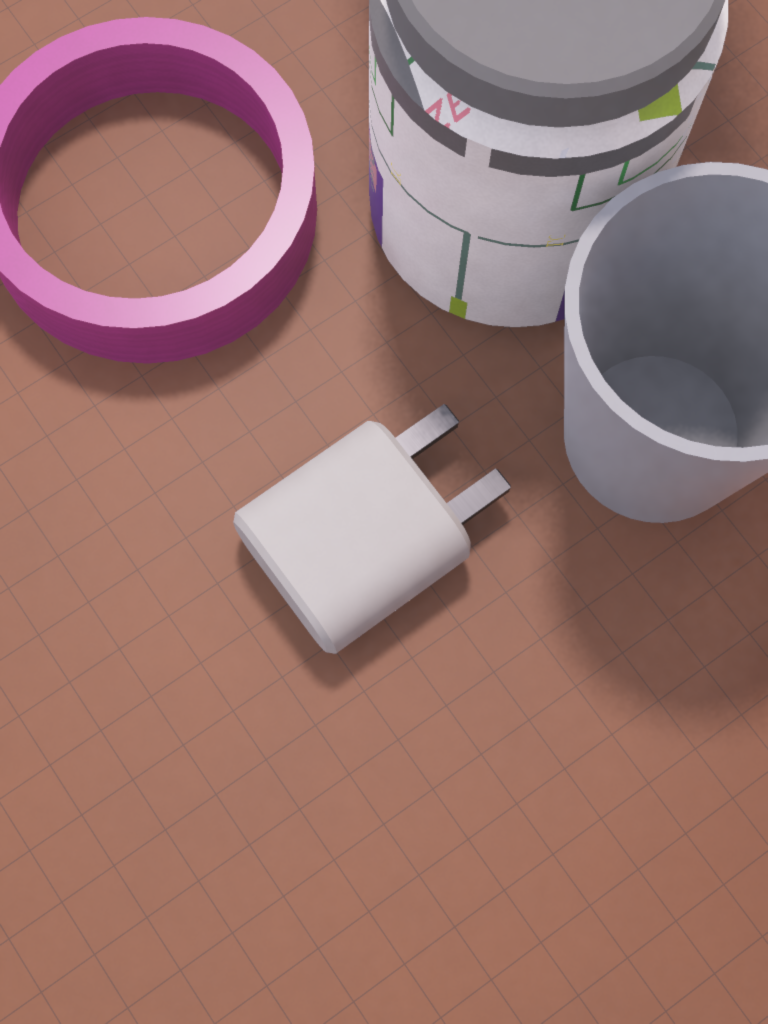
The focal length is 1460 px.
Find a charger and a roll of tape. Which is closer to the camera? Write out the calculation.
Charger: pixel (362, 529), depth ≈ 36.2 cm
Roll of tape: pixel (151, 68), depth ≈ 41.0 cm
Comparison: 36.2 < 41.0
Closer: charger
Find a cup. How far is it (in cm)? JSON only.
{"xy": [670, 343], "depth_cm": 38.8}
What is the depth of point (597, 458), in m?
0.350
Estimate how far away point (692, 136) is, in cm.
41.9
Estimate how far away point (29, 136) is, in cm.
40.5
